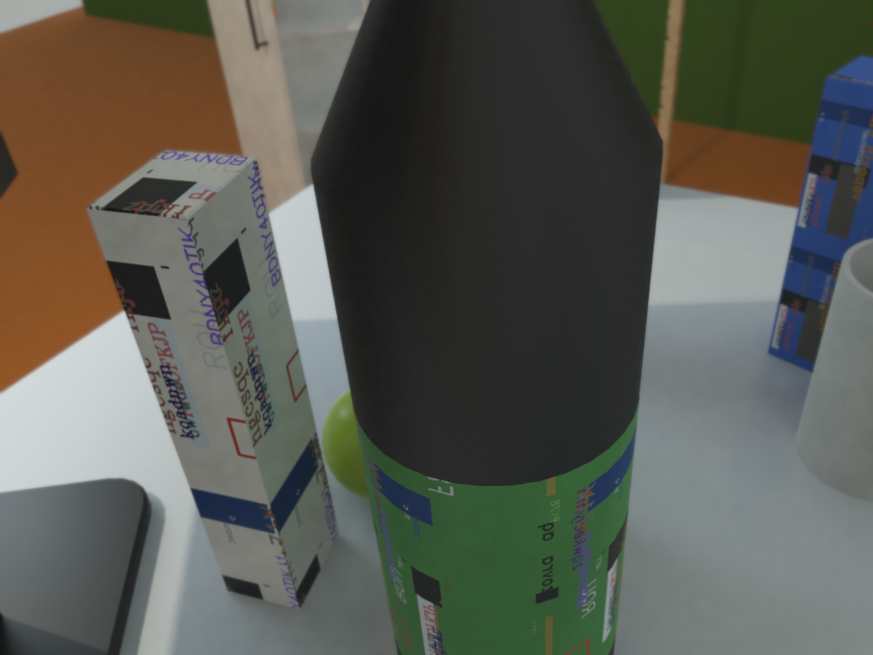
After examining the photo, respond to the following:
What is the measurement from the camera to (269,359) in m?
0.311

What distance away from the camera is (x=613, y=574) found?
0.267 metres

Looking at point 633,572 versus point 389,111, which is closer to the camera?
point 389,111

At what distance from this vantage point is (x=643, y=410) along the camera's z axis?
458 mm

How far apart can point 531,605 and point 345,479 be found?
166 mm

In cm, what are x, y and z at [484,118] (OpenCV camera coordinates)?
(1.0, -4.3, 16.5)

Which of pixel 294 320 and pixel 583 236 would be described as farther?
pixel 294 320

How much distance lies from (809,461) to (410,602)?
24.7cm

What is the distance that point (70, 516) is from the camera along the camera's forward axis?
0.413 meters

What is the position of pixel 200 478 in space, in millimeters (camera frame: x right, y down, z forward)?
(-97, 62, 332)

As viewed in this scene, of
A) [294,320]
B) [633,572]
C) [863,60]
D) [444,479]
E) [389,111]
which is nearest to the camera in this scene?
[389,111]

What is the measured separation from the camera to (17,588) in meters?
0.379

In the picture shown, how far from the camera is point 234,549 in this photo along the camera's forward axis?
1.167ft

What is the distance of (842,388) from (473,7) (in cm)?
29.3

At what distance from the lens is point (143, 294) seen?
0.907 feet

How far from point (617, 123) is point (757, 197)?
246.2 cm

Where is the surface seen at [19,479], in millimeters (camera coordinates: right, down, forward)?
(-233, 85, 451)

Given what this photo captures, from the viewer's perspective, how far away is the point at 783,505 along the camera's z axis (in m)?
0.396

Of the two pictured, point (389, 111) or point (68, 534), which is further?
point (68, 534)

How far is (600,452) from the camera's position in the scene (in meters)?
0.220

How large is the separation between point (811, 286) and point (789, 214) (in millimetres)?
199

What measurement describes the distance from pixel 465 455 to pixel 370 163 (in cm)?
7.9

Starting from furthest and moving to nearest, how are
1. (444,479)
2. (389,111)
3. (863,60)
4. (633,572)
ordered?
(863,60)
(633,572)
(444,479)
(389,111)
